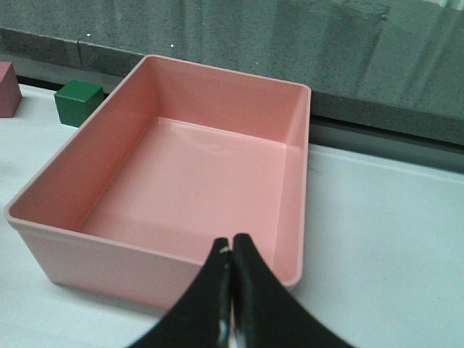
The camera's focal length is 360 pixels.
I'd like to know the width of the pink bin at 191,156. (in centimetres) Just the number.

24

